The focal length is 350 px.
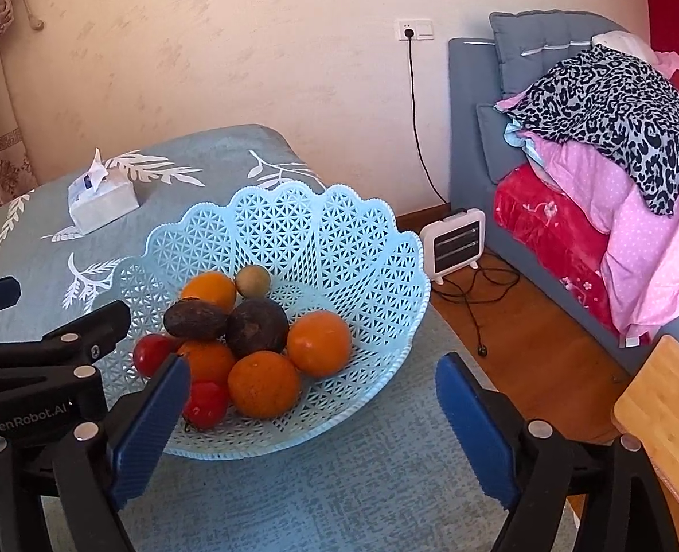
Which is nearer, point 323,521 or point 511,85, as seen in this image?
point 323,521

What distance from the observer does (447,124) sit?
4.678 ft

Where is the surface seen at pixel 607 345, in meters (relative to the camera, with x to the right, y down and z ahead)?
(0.918, 0.240, 0.933)

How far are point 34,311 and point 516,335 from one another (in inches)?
49.22

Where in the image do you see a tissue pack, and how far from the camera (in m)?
(101,198), 0.367 m

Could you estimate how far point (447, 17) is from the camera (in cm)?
113.7

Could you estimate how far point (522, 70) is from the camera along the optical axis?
1.116 meters

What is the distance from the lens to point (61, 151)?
0.892 metres

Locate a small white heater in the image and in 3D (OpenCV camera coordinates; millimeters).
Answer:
(454, 244), at (438, -118, 1290)

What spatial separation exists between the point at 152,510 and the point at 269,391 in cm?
9.5

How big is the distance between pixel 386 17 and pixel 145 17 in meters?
0.871

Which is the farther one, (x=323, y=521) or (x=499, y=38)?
(x=499, y=38)

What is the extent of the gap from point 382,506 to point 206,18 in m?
1.278

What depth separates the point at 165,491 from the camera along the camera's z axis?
0.478ft

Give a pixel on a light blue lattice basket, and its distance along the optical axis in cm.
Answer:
(302, 221), 27.2 cm

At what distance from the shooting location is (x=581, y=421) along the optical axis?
808 millimetres

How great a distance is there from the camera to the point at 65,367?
3.38 inches

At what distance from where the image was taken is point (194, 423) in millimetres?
156

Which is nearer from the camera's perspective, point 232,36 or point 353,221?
point 353,221

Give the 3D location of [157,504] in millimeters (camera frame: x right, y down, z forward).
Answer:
(-92, 122, 138)
